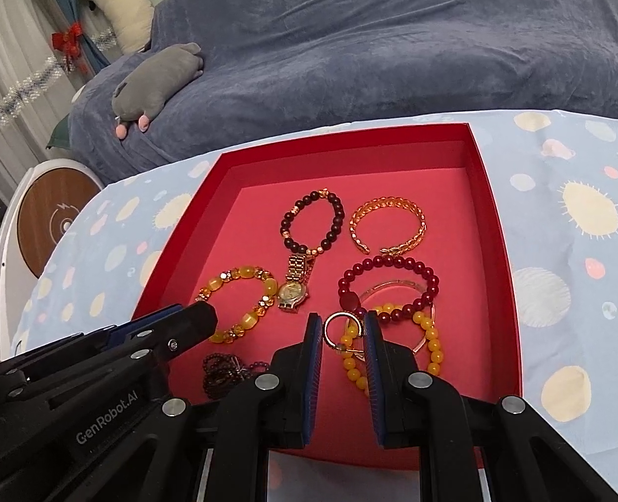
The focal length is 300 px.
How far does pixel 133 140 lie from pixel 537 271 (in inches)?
46.08

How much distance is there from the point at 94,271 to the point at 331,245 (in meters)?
0.343

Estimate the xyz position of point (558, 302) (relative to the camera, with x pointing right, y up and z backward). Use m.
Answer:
(0.159, -0.034, -0.147)

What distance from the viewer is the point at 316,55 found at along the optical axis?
74.1 cm

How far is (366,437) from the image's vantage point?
5.72 inches

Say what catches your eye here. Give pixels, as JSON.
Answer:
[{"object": "hoop", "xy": [339, 328]}]

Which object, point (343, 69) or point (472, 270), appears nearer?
point (472, 270)

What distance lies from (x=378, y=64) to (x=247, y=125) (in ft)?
1.267

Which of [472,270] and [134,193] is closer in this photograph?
[472,270]

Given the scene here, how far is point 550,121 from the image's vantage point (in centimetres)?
24.7

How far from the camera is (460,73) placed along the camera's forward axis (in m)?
0.574

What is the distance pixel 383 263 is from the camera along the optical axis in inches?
8.36

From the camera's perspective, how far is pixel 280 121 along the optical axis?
76.4cm

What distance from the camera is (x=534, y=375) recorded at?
129 mm

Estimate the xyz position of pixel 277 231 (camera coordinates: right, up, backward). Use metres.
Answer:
(-0.028, 0.017, -0.270)

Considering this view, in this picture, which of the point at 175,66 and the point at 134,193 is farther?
the point at 175,66

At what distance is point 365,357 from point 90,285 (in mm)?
396

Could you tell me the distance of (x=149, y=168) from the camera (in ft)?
3.107
